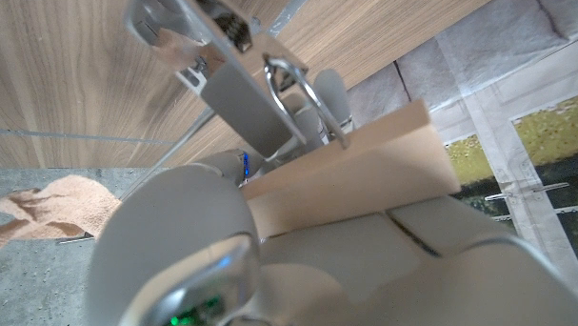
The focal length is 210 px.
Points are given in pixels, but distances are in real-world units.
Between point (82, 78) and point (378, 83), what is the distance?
0.527m

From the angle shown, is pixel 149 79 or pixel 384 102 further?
pixel 384 102

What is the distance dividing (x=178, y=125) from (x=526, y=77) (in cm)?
62.2

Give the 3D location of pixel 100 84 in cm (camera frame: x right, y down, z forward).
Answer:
(-28.7, -11.0, 32.1)

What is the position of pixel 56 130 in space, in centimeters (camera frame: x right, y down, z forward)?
(-44.9, -5.8, 40.2)

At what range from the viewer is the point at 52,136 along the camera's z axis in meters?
0.420

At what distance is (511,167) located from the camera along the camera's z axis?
0.323 metres

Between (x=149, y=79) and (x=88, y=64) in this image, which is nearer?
(x=88, y=64)

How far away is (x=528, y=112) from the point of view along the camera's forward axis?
0.314 meters

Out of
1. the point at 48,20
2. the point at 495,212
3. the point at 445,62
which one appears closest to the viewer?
the point at 48,20

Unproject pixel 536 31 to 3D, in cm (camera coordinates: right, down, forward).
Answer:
(34.6, -16.8, 31.0)

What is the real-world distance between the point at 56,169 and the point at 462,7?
3.125ft

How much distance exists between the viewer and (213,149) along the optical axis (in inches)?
26.62

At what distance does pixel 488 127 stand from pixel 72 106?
2.234 feet

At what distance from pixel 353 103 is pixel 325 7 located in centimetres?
26.2

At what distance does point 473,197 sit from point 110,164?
866mm

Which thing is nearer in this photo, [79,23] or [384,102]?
[79,23]

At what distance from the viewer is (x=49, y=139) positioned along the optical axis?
16.84 inches

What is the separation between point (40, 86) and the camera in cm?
29.8

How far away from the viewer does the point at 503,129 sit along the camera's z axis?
33.3cm

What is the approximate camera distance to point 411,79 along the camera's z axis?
1.401ft

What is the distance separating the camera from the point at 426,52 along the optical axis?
16.16 inches

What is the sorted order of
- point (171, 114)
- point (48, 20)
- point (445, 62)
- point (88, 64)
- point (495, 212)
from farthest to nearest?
point (171, 114), point (445, 62), point (495, 212), point (88, 64), point (48, 20)
